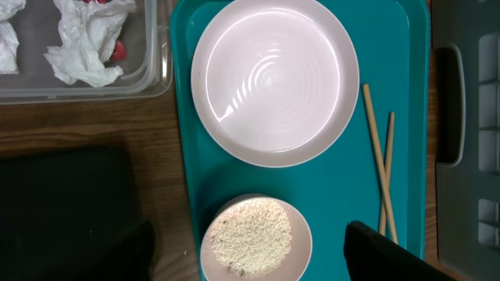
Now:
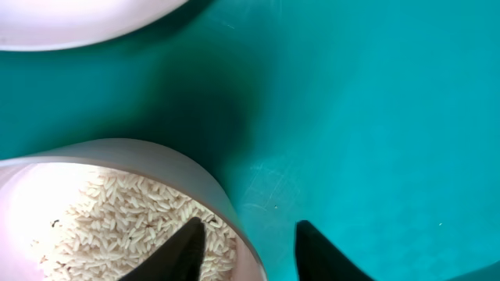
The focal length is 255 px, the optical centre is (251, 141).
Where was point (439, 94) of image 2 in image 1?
[368, 199]
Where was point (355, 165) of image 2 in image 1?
[336, 221]
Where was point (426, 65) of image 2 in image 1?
[364, 188]
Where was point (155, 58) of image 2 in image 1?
[279, 170]
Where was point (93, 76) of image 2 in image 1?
[258, 172]
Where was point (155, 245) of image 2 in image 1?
[265, 237]
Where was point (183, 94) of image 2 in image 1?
[284, 183]
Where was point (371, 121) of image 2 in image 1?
[344, 204]
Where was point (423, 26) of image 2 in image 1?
[363, 175]
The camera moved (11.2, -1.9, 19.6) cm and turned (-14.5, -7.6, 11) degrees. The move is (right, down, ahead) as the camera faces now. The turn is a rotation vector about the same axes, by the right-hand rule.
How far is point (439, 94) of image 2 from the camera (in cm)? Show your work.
In image 1: (368, 199)
Lens distortion: small
Without the rotation = (368, 199) rotated by (14.5, 7.6, -11) degrees = (413, 108)
Disparity in x = 413 - 439 = -26 px
Pixels from centre = 413 - 251 = 162 px
Depth = (focal length * move right - pixels from centre * move ahead) / disparity = (255 * 11.2 - 162 * 19.6) / (-26) = (2856 - 3175.2) / (-26) = -319.2 / (-26) = 12.3 cm
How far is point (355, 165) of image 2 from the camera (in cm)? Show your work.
In image 1: (336, 221)
Lens distortion: small
Without the rotation = (336, 221) rotated by (14.5, 7.6, -11) degrees = (379, 136)
Disparity in y = 136 - 165 = -29 px
Pixels from centre = 136 - 141 = -5 px
Depth = (focal length * move down - pixels from centre * move ahead) / disparity = (255 * (-1.9) - (-5) * 19.6) / (-29) = (-484.5 - (-98)) / (-29) = -386.5 / (-29) = 13.3 cm
